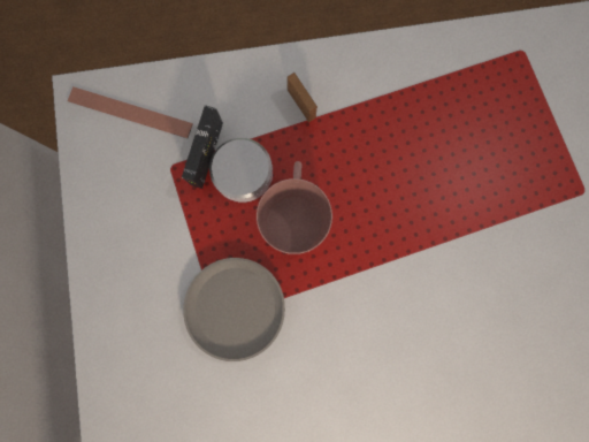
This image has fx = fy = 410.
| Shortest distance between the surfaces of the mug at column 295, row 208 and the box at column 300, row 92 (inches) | 2.9 |
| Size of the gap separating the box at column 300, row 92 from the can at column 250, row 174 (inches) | 3.1 |
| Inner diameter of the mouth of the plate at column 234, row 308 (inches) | 5.1 |
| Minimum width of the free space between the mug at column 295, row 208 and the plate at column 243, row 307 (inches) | 1.3 |
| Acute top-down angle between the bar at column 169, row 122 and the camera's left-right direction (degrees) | 18 |
